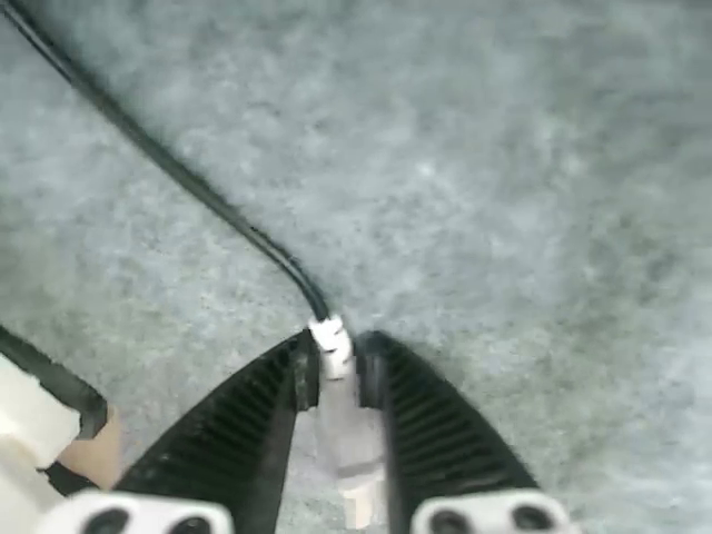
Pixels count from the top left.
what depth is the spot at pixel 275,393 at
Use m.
I'd say 0.102 meters.
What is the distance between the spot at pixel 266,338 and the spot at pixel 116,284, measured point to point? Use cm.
3.9 centimeters
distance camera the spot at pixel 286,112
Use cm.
Around 9.4 centimeters.
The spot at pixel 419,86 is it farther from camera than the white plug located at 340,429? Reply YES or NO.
NO
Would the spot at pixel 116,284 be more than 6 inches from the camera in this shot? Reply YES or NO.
NO
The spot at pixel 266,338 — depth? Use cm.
It's 12.3 centimeters away.
